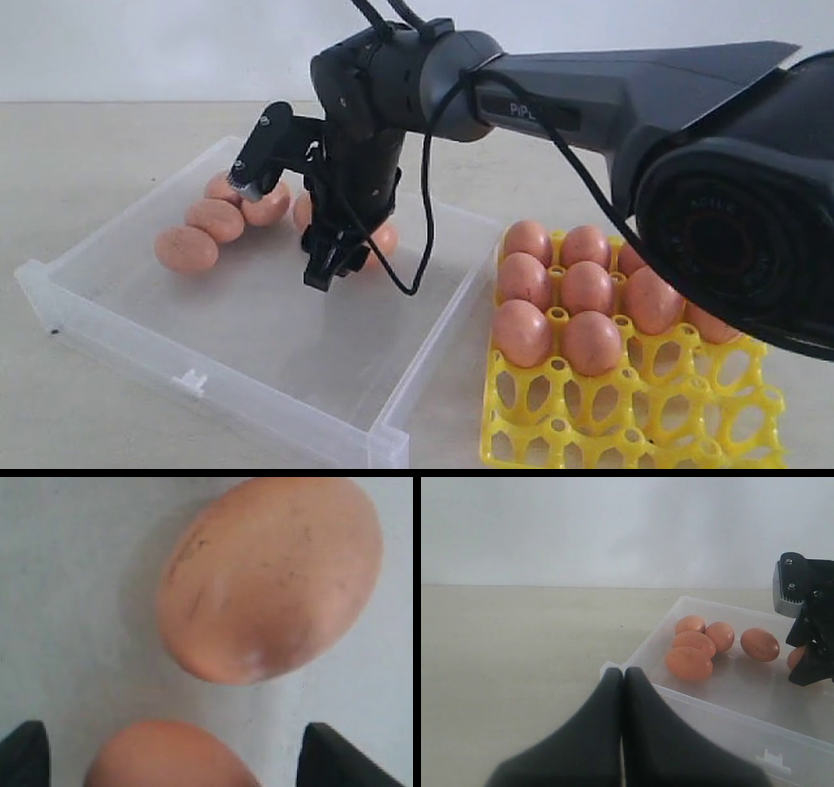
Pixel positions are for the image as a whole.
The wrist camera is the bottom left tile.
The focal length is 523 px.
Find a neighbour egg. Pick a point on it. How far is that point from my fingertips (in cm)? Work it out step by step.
Where the fingertips would meet: pixel (178, 759), depth ≈ 12.0 cm
Neighbour egg: pixel (272, 577), depth ≈ 10.5 cm
Ahead = object depth − fingertip depth = 10.5 − 12.0 = -1.5 cm
Right of the fingertips ≈ 1.9 cm
Down from the fingertips ≈ -4.0 cm
Distance = √(ahead² + right² + down²) = √((-1.5)² + 1.9² + (-4.0)²) = 4.7 cm
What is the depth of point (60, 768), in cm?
13.7
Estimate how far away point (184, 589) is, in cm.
11.0
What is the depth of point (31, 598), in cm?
13.3
